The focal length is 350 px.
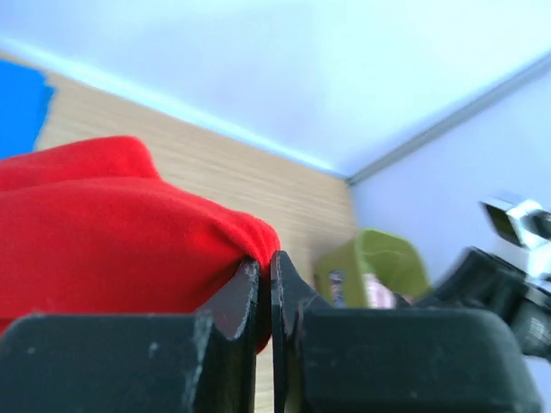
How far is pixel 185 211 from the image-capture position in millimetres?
143

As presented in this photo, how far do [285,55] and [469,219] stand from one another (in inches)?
24.22

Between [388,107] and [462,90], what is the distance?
0.628ft

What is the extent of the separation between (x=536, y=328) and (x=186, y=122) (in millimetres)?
746

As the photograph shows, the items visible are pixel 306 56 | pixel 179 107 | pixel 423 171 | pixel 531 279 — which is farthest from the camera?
pixel 423 171

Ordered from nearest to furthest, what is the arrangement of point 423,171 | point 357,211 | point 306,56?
point 306,56 → point 423,171 → point 357,211

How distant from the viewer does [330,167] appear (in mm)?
1145

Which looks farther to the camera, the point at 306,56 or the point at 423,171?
the point at 423,171

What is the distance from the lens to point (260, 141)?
38.22 inches

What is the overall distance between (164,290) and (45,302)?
4.9 cm

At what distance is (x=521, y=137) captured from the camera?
0.846m

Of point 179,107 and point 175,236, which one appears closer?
point 175,236

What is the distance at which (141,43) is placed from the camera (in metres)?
0.684

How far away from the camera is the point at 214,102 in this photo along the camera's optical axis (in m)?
0.845

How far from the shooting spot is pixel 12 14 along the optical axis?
611 mm

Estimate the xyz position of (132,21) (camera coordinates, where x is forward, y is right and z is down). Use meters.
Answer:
(0.645, -0.264, -0.339)

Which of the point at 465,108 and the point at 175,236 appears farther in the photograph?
the point at 465,108

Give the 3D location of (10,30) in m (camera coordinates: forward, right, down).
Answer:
(0.634, -0.479, -0.317)

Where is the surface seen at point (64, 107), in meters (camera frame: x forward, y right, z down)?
(0.645, -0.390, -0.184)

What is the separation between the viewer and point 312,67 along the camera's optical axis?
78.7cm

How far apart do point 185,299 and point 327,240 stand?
854mm

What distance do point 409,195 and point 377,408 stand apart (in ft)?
3.598

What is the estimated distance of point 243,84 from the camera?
0.807 meters
